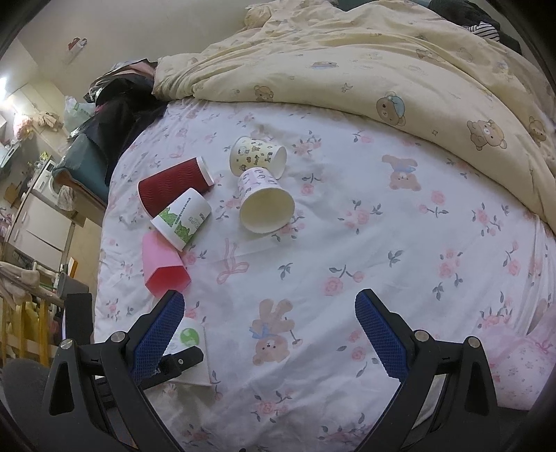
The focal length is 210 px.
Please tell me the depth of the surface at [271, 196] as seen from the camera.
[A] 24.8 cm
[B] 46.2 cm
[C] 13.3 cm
[A] 24.8 cm
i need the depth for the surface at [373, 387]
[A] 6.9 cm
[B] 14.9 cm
[B] 14.9 cm
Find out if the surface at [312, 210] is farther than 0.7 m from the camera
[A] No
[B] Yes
[A] No
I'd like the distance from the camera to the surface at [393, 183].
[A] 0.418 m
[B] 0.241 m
[B] 0.241 m
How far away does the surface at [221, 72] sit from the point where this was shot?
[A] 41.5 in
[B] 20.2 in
[B] 20.2 in
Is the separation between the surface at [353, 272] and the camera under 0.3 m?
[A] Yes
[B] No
[A] Yes
